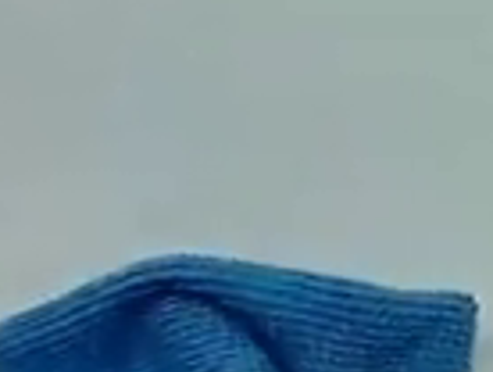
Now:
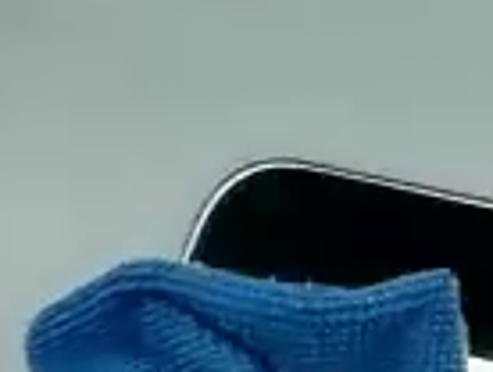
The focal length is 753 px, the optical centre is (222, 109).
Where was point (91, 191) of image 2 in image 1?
out of view
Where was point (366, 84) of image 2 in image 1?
out of view
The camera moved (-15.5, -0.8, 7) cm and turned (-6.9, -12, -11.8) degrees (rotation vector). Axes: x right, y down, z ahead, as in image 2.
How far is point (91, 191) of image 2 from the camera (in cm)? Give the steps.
Match in image 1: out of view, so can't triangulate
Depth ~ 18.5 cm
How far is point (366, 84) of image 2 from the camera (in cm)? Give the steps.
Match in image 1: out of view, so can't triangulate
Depth ~ 17.3 cm
